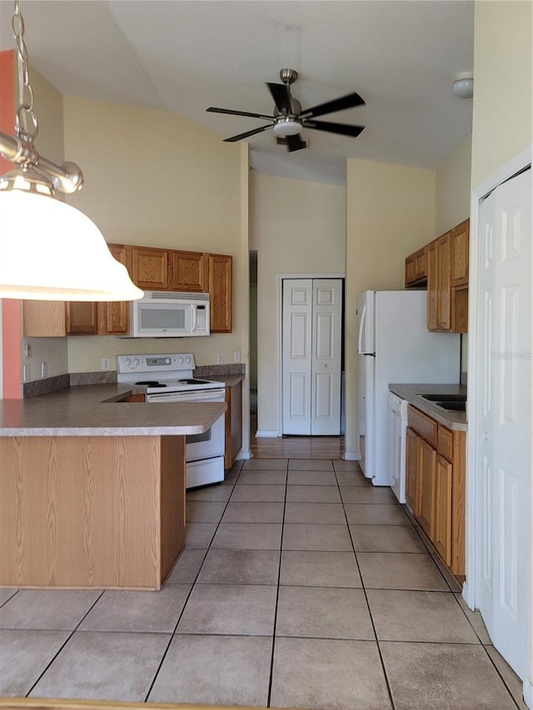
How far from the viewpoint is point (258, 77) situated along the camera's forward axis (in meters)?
3.37

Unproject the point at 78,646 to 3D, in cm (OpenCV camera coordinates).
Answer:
(-79, 122, 192)

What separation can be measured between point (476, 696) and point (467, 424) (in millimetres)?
1113

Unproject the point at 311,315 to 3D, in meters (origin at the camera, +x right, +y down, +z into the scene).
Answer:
(0.58, -0.50, 5.83)

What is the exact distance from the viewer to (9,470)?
232 centimetres

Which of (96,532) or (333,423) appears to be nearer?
(96,532)

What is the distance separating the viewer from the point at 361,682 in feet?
5.60

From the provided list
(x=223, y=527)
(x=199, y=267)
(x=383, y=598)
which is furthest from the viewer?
(x=199, y=267)

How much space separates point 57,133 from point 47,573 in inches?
129

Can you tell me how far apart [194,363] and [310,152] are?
7.96ft

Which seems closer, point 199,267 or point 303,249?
point 199,267

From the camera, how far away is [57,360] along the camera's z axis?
374cm

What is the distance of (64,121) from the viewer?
3.84m

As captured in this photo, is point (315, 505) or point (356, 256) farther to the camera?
point (356, 256)

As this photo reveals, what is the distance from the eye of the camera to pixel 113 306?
12.4 feet

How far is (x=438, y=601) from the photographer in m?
2.25

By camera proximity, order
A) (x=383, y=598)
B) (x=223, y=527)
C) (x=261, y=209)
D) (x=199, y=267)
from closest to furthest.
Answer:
(x=383, y=598) < (x=223, y=527) < (x=199, y=267) < (x=261, y=209)

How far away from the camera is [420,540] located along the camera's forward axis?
291 cm

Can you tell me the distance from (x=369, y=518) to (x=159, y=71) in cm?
367

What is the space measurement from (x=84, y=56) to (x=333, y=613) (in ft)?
12.7

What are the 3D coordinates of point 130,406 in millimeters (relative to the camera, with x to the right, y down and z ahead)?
(-796, 302, 2670)

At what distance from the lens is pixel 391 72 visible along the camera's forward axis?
116 inches

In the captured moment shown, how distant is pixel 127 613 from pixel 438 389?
8.76 feet
